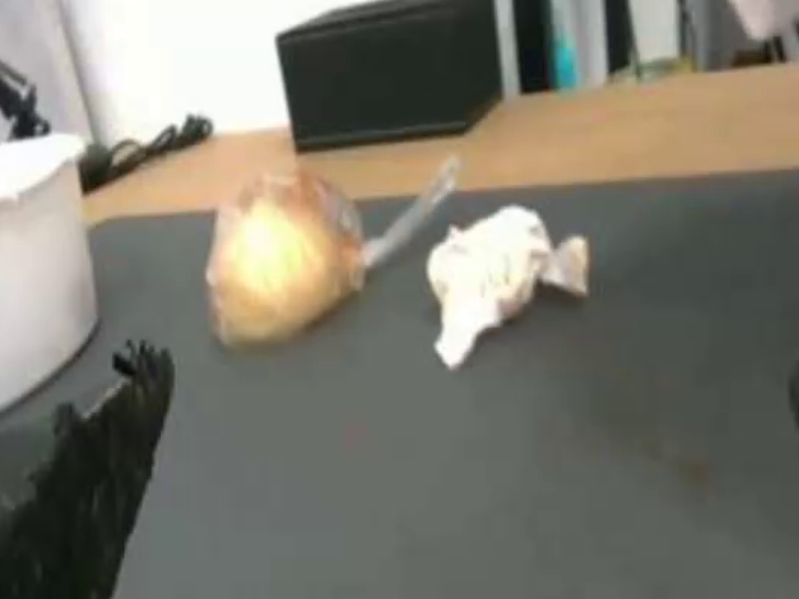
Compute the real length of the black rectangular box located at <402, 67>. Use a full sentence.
Judging from the image, the black rectangular box located at <402, 67> is about 22.2 cm long.
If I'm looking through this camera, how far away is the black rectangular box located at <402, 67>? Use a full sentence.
The camera is separated from the black rectangular box located at <402, 67> by 71.4 cm.
